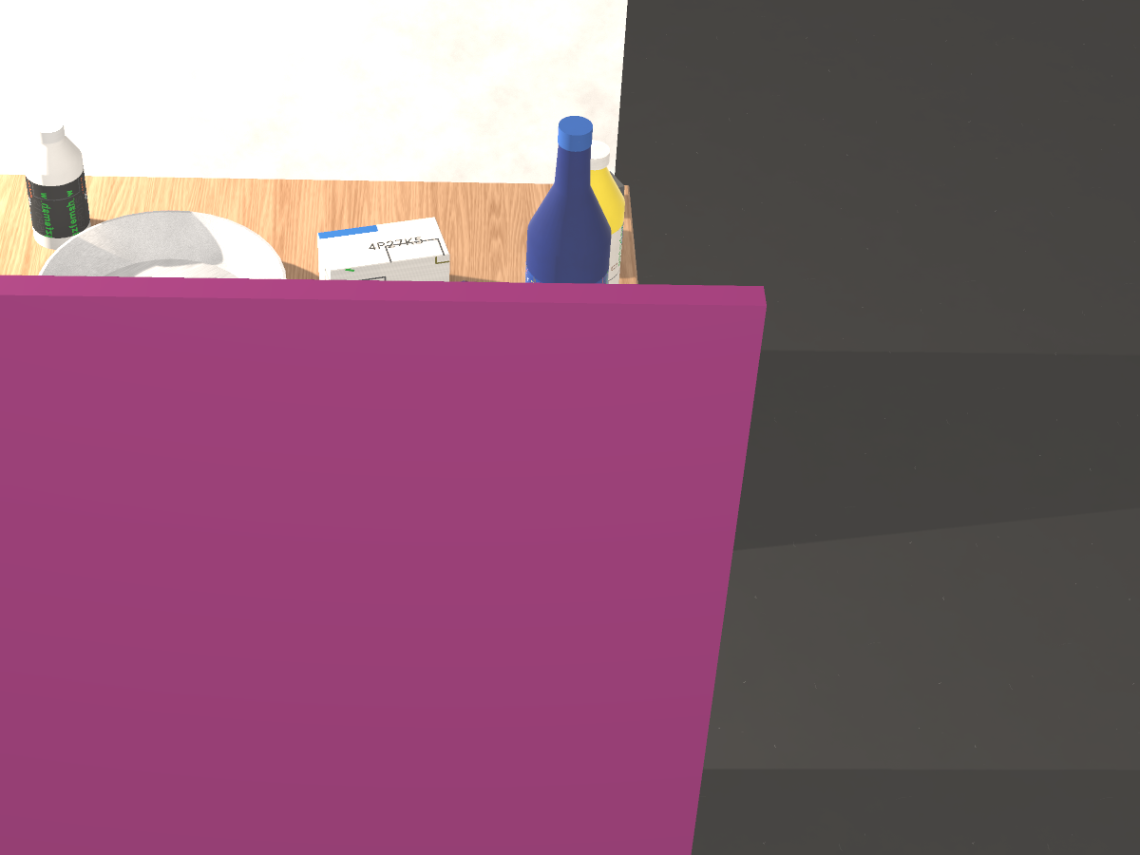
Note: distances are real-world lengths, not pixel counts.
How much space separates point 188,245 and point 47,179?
0.501 feet

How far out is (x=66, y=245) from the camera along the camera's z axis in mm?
2171

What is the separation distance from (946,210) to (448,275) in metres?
1.859

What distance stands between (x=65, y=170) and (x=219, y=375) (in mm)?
820

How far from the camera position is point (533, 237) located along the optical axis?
77.86 inches

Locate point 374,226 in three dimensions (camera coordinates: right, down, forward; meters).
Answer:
(-0.192, -0.198, 2.173)

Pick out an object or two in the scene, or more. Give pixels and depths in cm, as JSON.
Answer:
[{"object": "bottle", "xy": [55, 184], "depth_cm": 218.2}]

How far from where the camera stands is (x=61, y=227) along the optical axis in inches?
87.29

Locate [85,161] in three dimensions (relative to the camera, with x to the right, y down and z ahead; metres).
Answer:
(-0.583, -0.321, 2.660)

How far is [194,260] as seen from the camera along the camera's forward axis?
7.305 ft

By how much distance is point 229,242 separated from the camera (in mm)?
2212

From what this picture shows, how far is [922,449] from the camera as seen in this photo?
11.097ft

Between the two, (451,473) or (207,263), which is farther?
(207,263)

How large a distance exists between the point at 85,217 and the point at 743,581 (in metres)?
1.260

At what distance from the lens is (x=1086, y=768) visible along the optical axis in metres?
2.936

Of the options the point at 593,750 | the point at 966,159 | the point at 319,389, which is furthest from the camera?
the point at 966,159

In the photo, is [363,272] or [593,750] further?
[363,272]

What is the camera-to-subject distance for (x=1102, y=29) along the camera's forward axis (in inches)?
169.20
